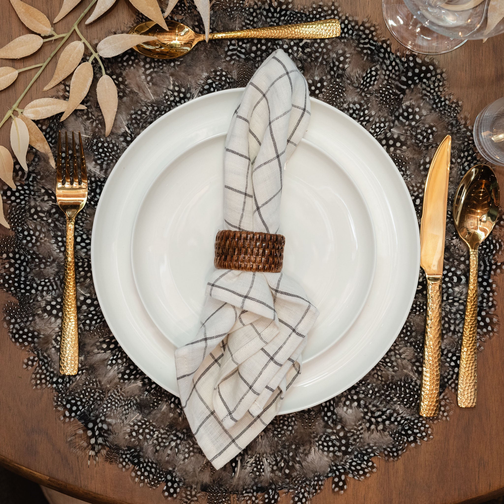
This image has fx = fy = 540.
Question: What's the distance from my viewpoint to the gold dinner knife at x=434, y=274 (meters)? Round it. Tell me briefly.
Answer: The camera is separated from the gold dinner knife at x=434, y=274 by 0.46 m.

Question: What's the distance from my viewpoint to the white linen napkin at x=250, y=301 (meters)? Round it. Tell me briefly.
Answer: The camera is separated from the white linen napkin at x=250, y=301 by 0.43 m.

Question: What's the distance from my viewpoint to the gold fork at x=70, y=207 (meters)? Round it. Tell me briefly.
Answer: The camera is separated from the gold fork at x=70, y=207 by 0.45 m.

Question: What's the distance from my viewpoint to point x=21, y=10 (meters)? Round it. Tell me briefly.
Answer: The camera is separated from point x=21, y=10 by 0.45 m.

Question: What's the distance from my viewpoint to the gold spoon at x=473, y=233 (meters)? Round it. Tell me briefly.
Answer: The camera is separated from the gold spoon at x=473, y=233 by 0.46 m.

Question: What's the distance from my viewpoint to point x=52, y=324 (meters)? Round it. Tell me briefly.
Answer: The camera is separated from point x=52, y=324 by 0.46 m.

